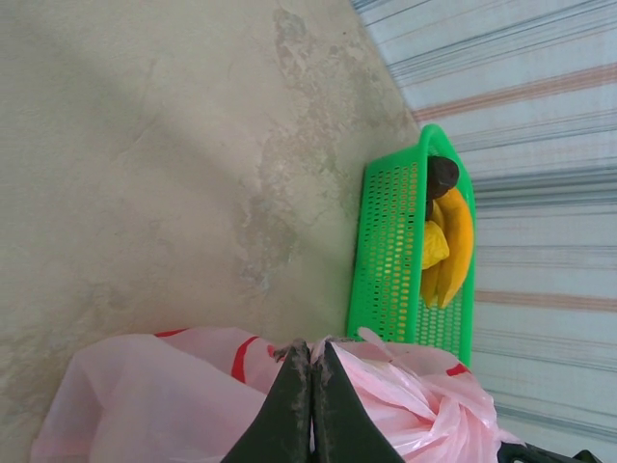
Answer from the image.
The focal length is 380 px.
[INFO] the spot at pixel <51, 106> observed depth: 21.1 centimetres
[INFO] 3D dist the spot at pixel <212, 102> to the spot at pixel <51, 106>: 12.3 centimetres
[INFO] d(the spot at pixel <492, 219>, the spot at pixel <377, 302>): 58.8 centimetres
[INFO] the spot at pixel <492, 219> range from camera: 88.8 centimetres
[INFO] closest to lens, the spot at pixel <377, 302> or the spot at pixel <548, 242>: the spot at pixel <377, 302>
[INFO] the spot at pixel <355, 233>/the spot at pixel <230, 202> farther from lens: the spot at pixel <355, 233>
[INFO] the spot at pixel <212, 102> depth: 30.7 centimetres
